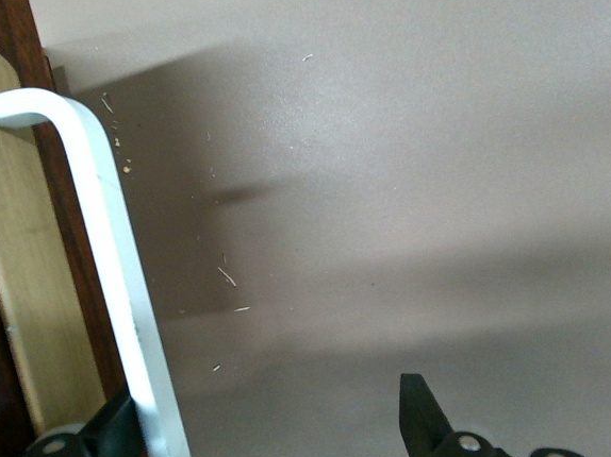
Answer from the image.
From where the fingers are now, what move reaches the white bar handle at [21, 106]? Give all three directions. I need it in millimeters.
Left: 79 mm; up: 103 mm; back: 26 mm
